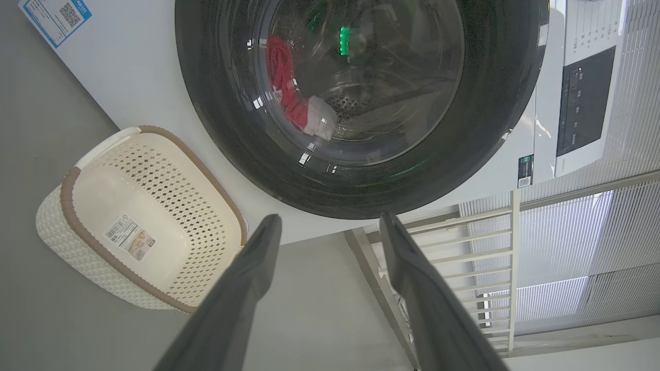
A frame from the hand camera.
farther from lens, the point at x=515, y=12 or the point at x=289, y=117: The point at x=289, y=117
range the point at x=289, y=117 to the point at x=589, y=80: 46.4 cm
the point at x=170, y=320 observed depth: 46.8 cm
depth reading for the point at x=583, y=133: 39.0 cm
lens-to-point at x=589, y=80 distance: 34.3 cm
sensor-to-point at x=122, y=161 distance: 42.6 cm
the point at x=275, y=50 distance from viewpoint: 40.8 cm
